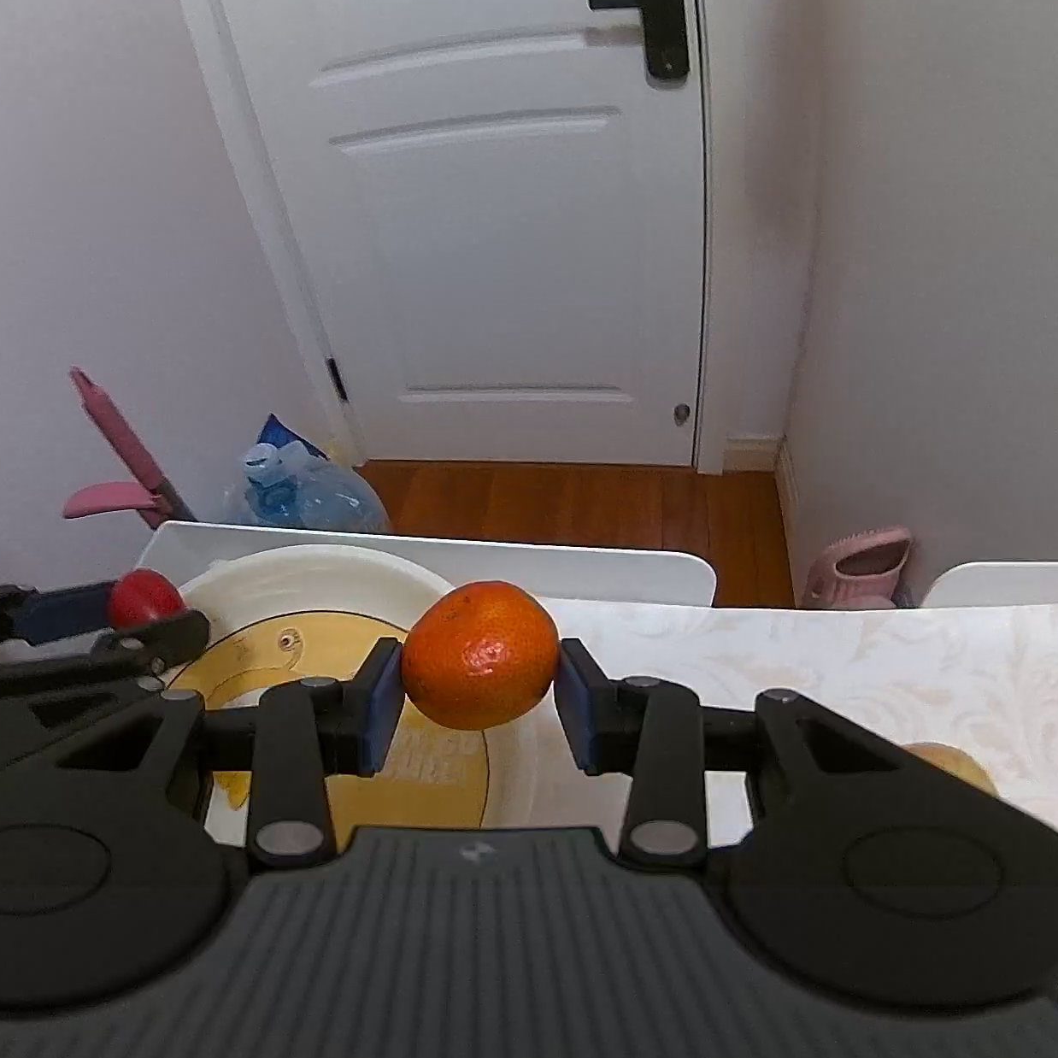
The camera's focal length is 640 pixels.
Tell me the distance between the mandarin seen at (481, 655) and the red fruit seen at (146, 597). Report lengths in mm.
143 millimetres
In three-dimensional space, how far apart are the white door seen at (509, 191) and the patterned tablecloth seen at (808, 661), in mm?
944 millimetres
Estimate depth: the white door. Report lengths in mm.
971 millimetres
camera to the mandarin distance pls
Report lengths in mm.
125 millimetres
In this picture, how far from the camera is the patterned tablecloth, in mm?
237 millimetres
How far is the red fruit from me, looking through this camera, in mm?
206 millimetres
